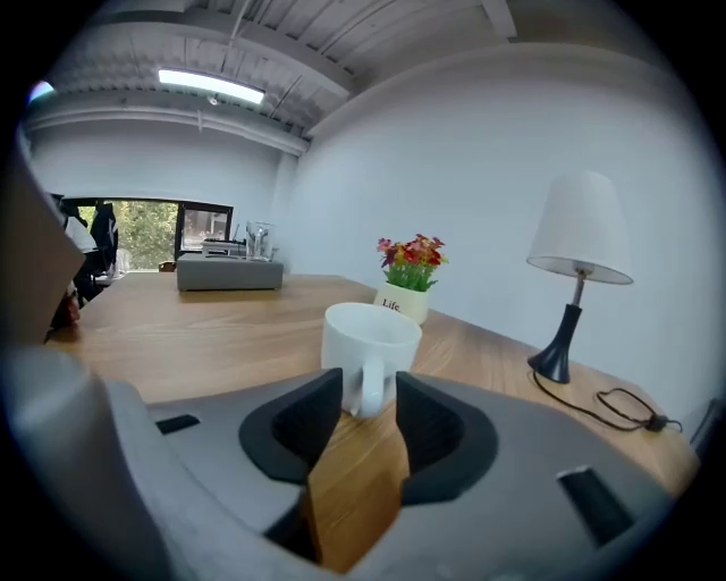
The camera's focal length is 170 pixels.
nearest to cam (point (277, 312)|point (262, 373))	Point (262, 373).
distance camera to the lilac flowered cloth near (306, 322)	Can't see any lilac flowered cloth.
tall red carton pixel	Not in view.
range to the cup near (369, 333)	16 cm.
